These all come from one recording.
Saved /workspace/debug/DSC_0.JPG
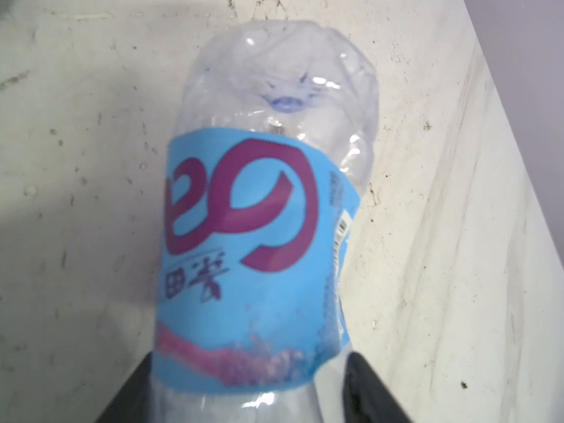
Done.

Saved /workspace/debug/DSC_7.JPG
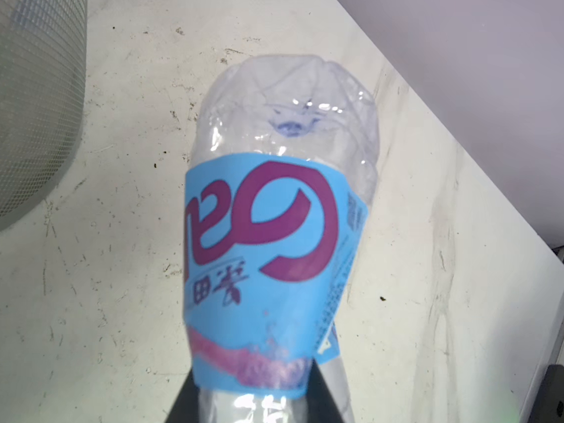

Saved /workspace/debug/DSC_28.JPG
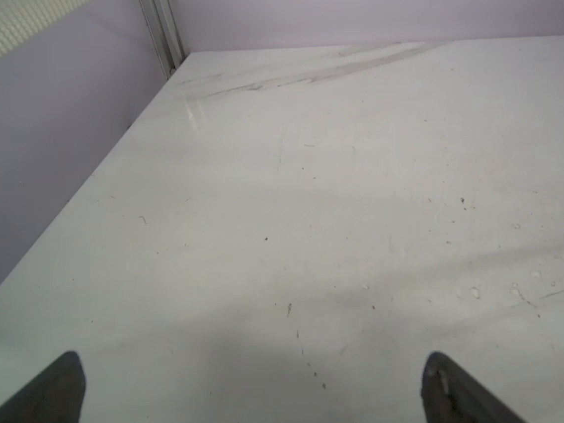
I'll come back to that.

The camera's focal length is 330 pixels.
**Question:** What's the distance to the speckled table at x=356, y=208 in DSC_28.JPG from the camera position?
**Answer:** About 23.1 cm.

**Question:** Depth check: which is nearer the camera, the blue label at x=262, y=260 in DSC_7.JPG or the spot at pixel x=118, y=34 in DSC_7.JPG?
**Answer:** Closer: the blue label at x=262, y=260 in DSC_7.JPG

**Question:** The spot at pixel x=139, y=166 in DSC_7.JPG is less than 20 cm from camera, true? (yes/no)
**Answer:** No

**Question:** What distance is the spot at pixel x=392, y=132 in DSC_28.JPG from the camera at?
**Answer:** It's 27.7 cm away.

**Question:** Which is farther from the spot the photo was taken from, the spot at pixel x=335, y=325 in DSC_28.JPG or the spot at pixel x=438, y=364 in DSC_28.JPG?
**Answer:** The farther one is the spot at pixel x=335, y=325 in DSC_28.JPG.

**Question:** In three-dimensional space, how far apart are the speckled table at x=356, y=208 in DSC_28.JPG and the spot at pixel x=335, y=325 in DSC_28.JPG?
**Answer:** Around 7.8 cm.

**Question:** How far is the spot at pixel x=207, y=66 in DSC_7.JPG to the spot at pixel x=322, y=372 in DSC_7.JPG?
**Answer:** About 32.8 cm, straight-line.

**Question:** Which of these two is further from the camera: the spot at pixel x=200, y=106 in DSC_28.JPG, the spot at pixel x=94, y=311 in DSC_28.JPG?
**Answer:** The spot at pixel x=200, y=106 in DSC_28.JPG is more distant.

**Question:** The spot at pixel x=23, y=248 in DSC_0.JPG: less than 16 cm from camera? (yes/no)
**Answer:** Yes

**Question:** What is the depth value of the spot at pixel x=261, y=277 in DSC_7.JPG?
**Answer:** I'd estimate 7.4 cm.

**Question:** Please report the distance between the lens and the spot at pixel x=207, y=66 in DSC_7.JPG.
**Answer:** It's 34.3 cm away.

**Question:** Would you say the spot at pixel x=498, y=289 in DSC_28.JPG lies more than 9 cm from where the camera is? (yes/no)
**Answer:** Yes

